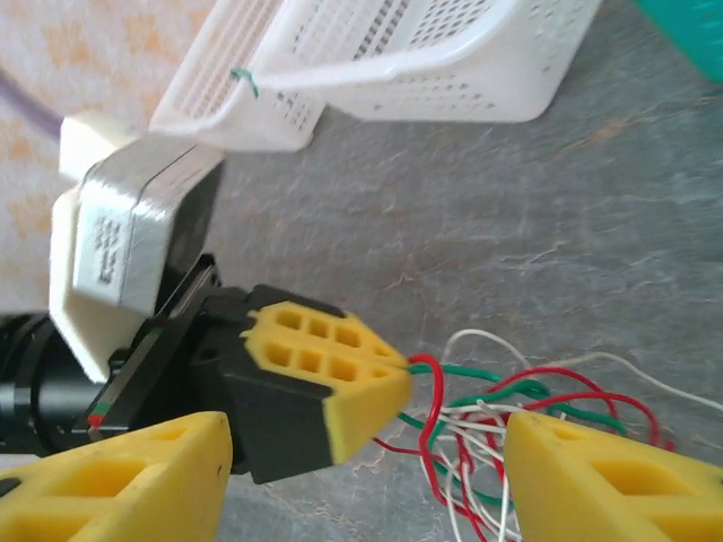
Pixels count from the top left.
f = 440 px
In photo terms, if a rope tied to the teal basket at (691, 23) is pulled leftwards, does the teal basket at (691, 23) move toward the centre or away from the centre? toward the centre
Does the part of the white basket at (250, 129) fall inside the left half of the frame? yes
